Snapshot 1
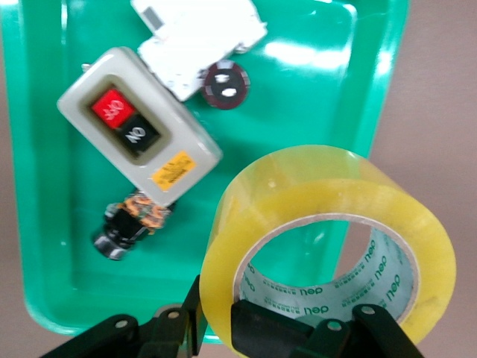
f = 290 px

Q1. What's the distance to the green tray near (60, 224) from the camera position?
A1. 24.5 centimetres

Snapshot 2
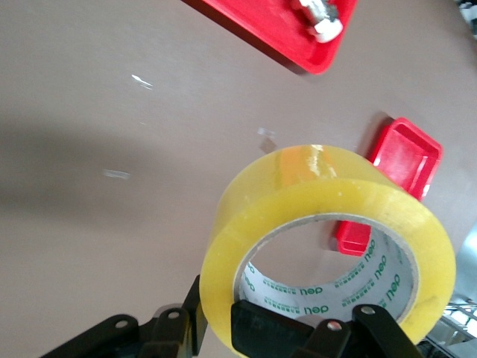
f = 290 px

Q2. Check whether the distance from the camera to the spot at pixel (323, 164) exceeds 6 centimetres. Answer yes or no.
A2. Yes

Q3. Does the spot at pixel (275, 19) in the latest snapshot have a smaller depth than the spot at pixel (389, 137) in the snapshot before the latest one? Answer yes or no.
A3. No

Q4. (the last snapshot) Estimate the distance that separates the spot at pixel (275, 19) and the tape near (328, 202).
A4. 41.8 centimetres

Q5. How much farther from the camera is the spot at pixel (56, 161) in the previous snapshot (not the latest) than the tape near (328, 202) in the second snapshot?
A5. 12.0 centimetres

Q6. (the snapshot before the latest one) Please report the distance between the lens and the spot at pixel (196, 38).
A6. 18.5 centimetres

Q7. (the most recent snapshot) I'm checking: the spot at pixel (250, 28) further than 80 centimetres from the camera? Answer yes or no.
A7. No

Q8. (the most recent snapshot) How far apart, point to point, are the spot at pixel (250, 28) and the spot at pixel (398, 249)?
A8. 37.0 centimetres

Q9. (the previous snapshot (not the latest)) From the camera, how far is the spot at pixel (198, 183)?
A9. 25.1 centimetres

